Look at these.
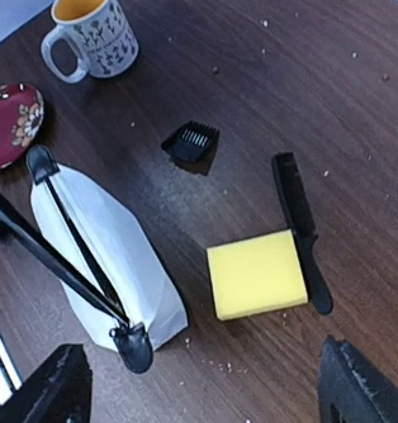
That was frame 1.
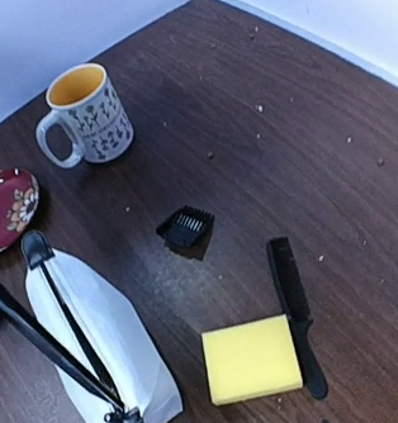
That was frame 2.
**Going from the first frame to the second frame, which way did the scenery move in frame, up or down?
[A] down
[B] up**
A

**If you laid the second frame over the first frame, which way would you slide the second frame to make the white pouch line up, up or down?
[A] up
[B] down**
A

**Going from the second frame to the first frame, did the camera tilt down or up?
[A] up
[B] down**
B

